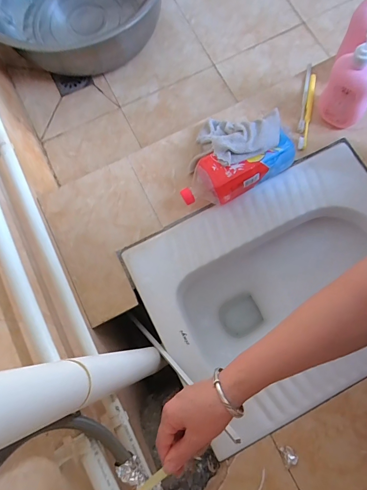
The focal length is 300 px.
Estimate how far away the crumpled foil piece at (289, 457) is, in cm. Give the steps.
Edge pixels: (284, 446), (294, 466)
Physical size across the line of sight ≈ 3.7 cm
Size in the image = √((294 − 284)² + (466 − 446)²) = 22 px
Depth = focal length × physical size ÷ size in the image = 300 × 3.7 ÷ 22 = 50.5 cm
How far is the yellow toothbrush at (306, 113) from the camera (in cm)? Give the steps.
Edge pixels: (310, 67), (298, 150)
Physical size across the line of sight ≈ 17.2 cm
Size in the image = √((310 − 298)² + (150 − 67)²) = 84 px
Depth = focal length × physical size ÷ size in the image = 300 × 17.2 ÷ 84 = 61.4 cm
